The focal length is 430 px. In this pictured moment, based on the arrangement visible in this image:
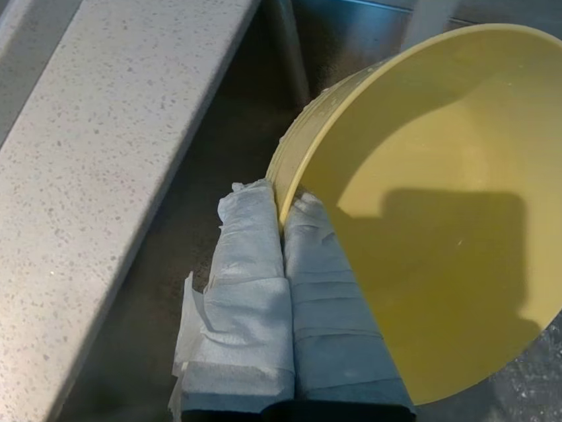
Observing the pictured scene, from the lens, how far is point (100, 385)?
12.27 inches

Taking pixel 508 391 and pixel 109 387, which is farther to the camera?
pixel 508 391

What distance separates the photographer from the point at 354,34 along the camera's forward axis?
39.6 centimetres

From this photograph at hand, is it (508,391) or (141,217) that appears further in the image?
(508,391)

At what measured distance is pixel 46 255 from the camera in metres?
0.303

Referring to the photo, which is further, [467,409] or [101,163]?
[467,409]

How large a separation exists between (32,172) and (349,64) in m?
0.311

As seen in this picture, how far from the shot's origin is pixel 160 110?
324 mm

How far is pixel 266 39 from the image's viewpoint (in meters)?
0.382

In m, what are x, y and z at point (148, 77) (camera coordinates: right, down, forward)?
(-0.106, -0.107, 0.333)

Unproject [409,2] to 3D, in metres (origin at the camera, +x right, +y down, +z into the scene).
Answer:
(0.099, -0.163, 0.347)

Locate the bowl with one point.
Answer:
[469, 205]

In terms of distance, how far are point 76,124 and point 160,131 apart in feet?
0.248

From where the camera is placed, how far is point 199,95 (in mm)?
323

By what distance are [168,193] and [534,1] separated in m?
0.291

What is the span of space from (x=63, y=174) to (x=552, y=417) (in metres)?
0.499

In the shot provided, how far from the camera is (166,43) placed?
1.117ft

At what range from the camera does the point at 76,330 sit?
0.935ft
